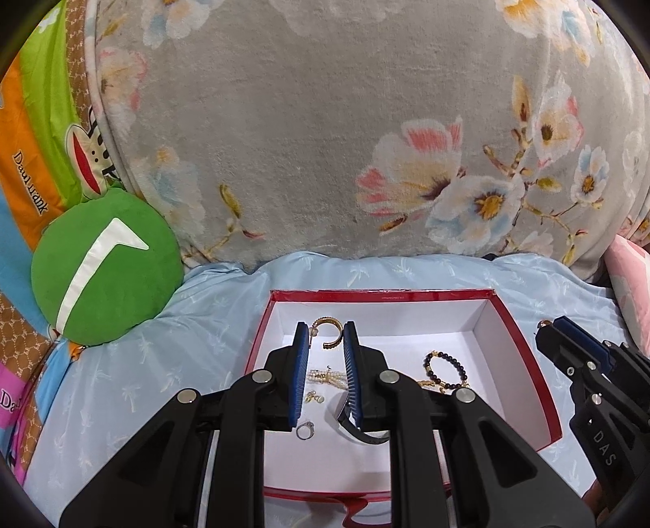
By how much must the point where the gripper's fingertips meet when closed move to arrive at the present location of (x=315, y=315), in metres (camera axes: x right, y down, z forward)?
(-0.014, 0.038, 0.215)

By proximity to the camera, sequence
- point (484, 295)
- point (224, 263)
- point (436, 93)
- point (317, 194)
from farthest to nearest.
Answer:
point (224, 263), point (317, 194), point (484, 295), point (436, 93)

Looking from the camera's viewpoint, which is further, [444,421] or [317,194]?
[317,194]

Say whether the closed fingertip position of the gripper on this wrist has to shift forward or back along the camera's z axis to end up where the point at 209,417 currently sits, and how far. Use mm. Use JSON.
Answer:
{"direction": "back", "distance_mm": 68}

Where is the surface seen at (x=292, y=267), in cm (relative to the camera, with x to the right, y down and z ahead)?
(-5.9, 0.7, 45.1)

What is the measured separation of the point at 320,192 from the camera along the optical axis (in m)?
0.40

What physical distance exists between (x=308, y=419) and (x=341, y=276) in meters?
0.24

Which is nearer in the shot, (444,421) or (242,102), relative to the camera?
(444,421)

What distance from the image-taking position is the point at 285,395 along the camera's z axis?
0.238ft

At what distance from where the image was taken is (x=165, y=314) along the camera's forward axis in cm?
40.8

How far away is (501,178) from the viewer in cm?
34.9

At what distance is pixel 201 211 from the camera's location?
1.383 feet

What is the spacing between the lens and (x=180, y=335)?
0.36m

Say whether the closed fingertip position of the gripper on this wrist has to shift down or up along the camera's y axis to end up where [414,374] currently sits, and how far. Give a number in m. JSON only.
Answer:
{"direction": "down", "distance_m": 0.118}

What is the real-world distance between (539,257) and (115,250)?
924 millimetres

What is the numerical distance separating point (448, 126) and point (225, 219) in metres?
0.41

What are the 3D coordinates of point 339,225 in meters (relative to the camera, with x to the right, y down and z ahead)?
(0.026, -0.069, 0.445)

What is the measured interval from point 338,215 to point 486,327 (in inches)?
12.21

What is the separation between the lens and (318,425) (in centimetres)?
25.1

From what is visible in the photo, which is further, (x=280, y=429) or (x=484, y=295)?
(x=484, y=295)

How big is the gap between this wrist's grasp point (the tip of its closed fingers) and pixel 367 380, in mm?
55

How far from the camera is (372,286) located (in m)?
0.41

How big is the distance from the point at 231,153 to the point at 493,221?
50.0 centimetres

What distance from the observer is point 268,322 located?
30.2 cm

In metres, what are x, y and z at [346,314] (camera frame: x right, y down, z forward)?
(0.029, 0.070, 0.341)

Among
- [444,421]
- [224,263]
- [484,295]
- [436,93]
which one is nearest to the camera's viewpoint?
[444,421]

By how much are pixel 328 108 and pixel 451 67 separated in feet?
0.64
